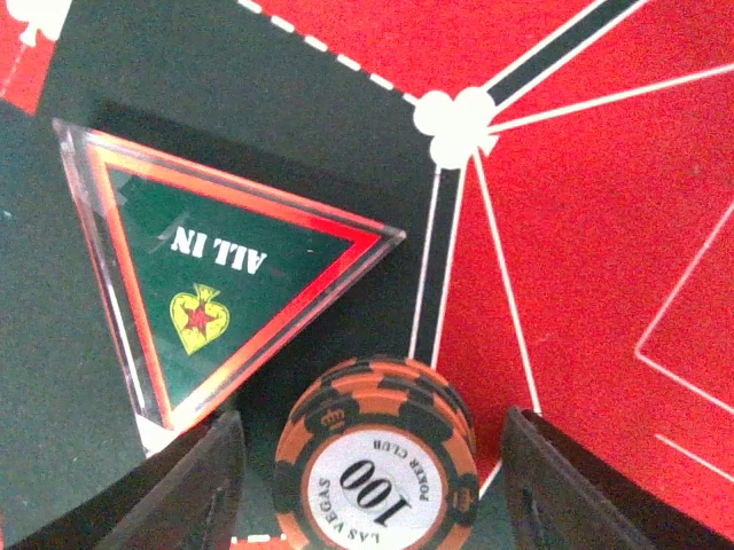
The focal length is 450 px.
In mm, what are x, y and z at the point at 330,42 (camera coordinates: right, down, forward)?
(-7, -46, 89)

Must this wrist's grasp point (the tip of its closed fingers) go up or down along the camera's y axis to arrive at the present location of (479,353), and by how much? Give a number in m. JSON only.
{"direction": "up", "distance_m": 0.018}

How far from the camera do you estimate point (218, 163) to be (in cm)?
9.2

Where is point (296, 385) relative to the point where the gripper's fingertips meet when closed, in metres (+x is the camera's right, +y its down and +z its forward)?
(-0.016, -0.011, 0.001)

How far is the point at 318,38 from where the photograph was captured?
0.089 metres

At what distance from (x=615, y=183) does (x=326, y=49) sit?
0.210 ft

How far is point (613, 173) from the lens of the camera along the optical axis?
0.089 m

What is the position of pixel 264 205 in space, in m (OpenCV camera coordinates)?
(-0.020, -0.014, 0.091)

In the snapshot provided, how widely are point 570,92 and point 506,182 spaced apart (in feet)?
0.071

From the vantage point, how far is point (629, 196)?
0.295 ft

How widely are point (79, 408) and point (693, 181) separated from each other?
0.139 m

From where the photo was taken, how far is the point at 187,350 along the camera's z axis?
0.093 metres

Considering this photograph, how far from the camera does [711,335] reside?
92mm

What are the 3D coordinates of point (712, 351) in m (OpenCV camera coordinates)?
(0.073, 0.016, 0.092)

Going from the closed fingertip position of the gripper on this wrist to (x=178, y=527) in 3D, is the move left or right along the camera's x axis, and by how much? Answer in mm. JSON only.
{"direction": "left", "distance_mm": 32}

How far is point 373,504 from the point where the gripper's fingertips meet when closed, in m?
0.014

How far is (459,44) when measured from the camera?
8.8 cm

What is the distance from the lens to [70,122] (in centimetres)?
9.2

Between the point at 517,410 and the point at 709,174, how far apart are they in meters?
0.061

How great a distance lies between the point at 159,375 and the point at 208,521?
0.031 meters

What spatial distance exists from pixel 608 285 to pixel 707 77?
0.045 m

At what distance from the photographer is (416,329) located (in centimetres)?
9.4
